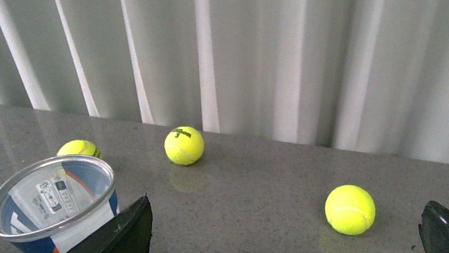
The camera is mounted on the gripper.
Q1. Determine whether the tennis can at pixel column 56, row 209 is within 100 millimetres of the end-effector fingertips.
A1. No.

